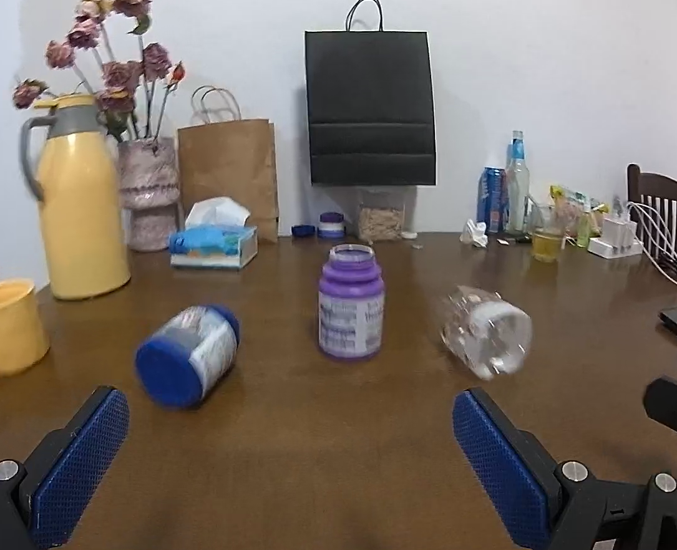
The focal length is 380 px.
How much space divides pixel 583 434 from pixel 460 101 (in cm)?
80.9

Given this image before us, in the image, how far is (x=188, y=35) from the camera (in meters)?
0.69

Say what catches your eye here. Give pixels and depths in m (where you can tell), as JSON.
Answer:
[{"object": "table", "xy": [280, 504], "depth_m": 0.197}, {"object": "brown bag", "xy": [230, 166], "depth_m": 0.756}, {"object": "small clear box", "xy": [380, 219]}]

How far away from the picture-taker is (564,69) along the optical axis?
830 mm

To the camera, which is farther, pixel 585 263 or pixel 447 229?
pixel 447 229

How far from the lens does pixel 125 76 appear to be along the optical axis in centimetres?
53.7

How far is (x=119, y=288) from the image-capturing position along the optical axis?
53.0cm

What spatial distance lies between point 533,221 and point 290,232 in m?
0.55

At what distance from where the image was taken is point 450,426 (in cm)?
26.8

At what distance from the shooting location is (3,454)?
18.3 cm

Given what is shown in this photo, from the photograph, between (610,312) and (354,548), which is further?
(610,312)

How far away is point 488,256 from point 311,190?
0.41 m

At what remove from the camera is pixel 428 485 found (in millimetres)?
214

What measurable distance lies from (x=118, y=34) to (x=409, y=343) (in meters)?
0.89

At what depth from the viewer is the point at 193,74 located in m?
0.73

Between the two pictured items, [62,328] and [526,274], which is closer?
[62,328]

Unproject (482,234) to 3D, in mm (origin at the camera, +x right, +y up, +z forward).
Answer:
(311, 87, 789)

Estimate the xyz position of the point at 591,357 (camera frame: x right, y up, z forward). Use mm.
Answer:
(285, -88, 354)
